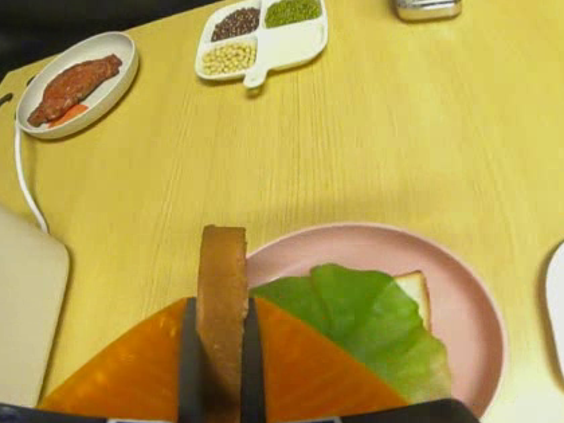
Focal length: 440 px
> How far is the spot at pixel 344,159 away from the worktop at 430,128?
78mm
> how far away is the spot at pixel 163,352 from the camera in this shot
118mm
> Find the pink plate and give the pixel.
477,310
> Find the depth of the spot at pixel 114,259.
362mm
